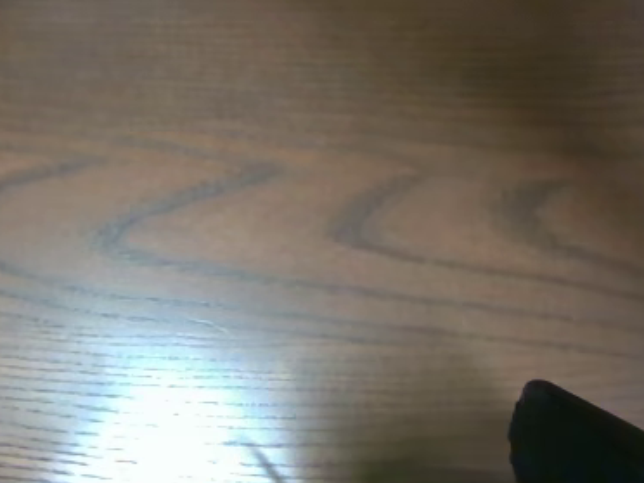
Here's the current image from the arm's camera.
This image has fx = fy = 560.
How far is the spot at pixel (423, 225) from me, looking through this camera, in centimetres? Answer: About 32.8 centimetres
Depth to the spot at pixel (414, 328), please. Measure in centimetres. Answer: About 32.9 centimetres
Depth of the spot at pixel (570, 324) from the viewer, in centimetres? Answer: About 33.5 centimetres
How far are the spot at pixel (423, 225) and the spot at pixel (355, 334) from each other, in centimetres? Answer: About 7.2 centimetres
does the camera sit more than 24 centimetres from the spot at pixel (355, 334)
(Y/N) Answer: Y
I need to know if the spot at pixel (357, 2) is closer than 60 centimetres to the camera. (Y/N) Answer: Y
